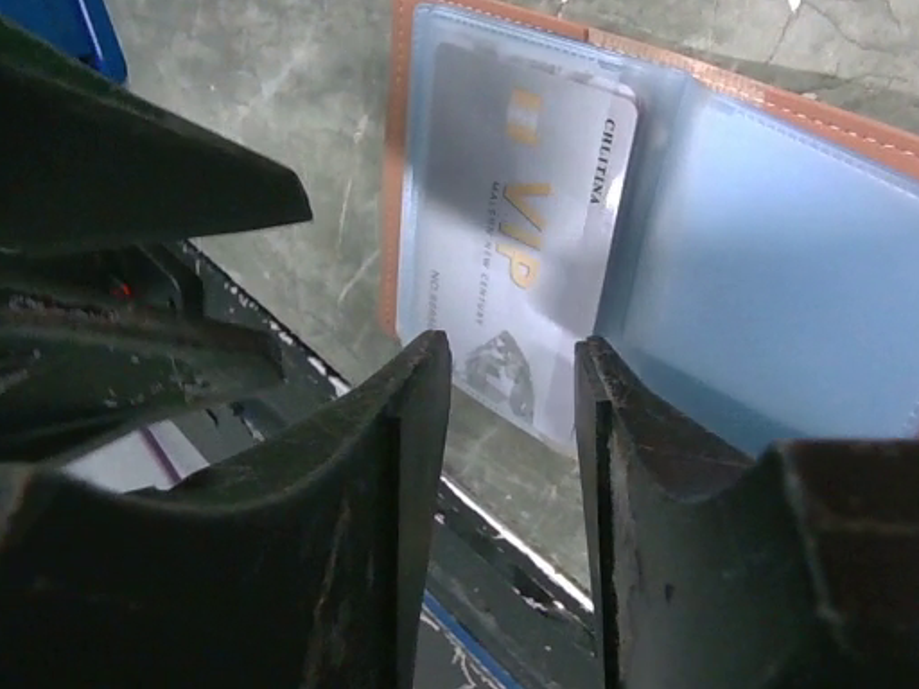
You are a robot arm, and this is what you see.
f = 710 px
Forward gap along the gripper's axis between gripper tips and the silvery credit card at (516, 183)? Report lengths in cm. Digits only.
2.9

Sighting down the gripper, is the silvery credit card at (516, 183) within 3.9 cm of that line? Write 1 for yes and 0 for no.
1

